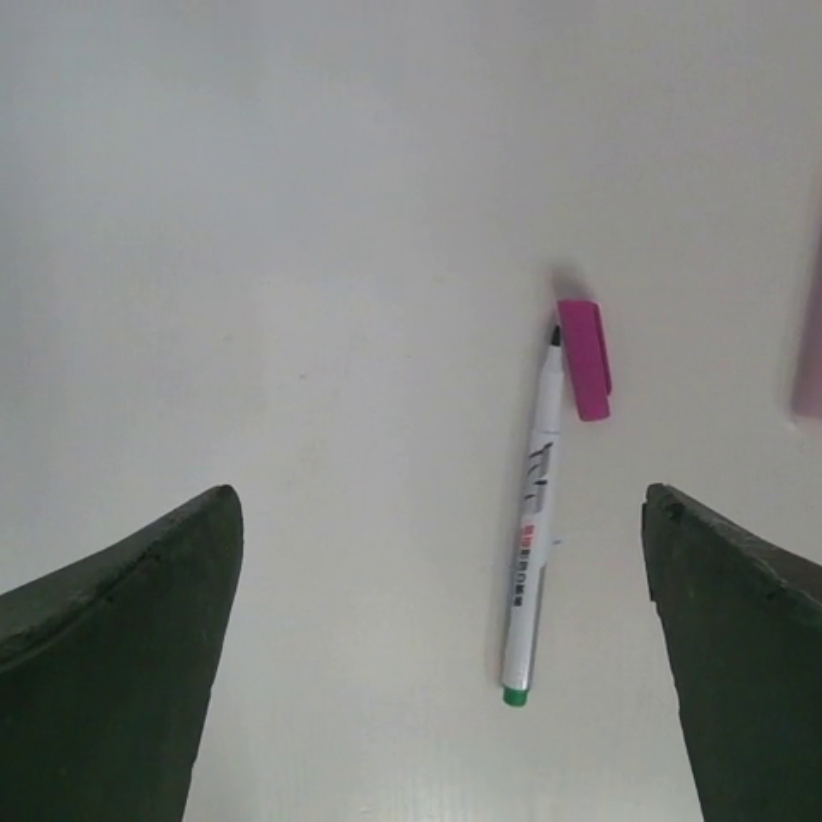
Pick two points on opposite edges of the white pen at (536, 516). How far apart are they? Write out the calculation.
Physical span ~ 13.1 cm
Endpoints: (510, 704), (561, 348)
Span in pixels = sqrt((561 - 510)**2 + (704 - 348)**2) = 360 px
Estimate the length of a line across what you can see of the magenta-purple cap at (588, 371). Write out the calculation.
Physical span ~ 4.1 cm
Endpoints: (577, 301), (597, 421)
Span in pixels = sqrt((597 - 577)**2 + (421 - 301)**2) = 122 px
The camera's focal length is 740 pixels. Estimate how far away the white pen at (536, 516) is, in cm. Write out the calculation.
Depth = focal length * physical span / span in pixels = 740 * 13.1 / 360 = 26.9 cm
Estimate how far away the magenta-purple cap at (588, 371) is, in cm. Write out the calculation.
Depth = focal length * physical span / span in pixels = 740 * 4.1 / 122 = 24.9 cm
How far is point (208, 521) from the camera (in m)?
0.126
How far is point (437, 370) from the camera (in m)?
0.250
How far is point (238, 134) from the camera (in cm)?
23.3
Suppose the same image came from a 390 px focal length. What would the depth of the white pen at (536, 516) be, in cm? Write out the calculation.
Depth = focal length * physical span / span in pixels = 390 * 13.1 / 360 = 14.2 cm
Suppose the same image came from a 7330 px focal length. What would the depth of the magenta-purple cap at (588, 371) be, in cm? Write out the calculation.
Depth = focal length * physical span / span in pixels = 7330 * 4.1 / 122 = 246.3 cm
